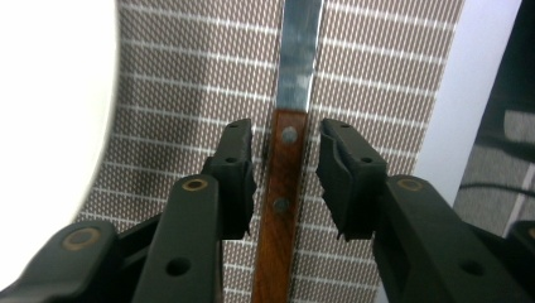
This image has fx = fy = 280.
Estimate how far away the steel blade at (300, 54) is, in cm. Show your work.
Physical size ≈ 1.3 cm
Opposite edges: (280, 52), (314, 56)
Size in the image = √((314 - 280)² + (56 - 52)²) = 34 px
Distance from the camera = focal length × physical size / size in the image = 280 × 1.3 / 34 = 10.7 cm
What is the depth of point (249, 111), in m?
0.114
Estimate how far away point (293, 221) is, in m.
0.119
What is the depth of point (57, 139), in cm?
10.0
